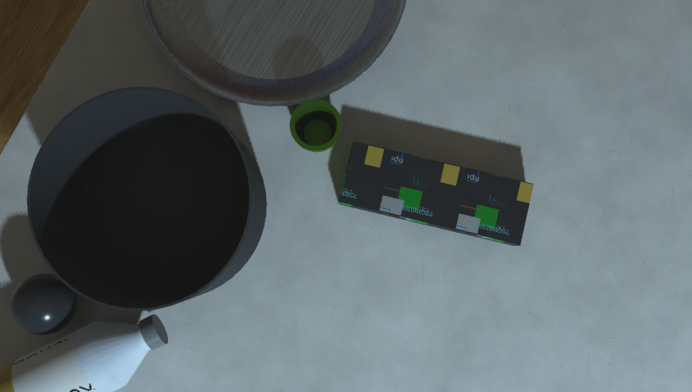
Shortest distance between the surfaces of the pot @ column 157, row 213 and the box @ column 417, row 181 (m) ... 0.07 m
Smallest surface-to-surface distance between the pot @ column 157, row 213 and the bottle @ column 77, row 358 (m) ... 0.01 m
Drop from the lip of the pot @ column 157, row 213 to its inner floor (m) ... 0.11 m
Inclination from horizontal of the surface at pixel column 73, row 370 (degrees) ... 1 deg
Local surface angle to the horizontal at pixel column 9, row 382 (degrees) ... 29 deg
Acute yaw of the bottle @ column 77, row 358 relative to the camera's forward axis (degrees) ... 61 deg
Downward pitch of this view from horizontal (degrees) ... 86 deg
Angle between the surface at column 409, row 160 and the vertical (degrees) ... 90 deg
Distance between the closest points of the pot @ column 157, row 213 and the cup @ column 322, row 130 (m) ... 0.04 m
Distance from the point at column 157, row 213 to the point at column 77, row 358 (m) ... 0.15 m
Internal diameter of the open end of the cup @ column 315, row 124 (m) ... 0.04 m
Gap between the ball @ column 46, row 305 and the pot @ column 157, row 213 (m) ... 0.03 m
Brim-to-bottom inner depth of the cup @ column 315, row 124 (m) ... 0.05 m
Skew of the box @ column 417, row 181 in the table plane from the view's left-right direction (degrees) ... 13 deg
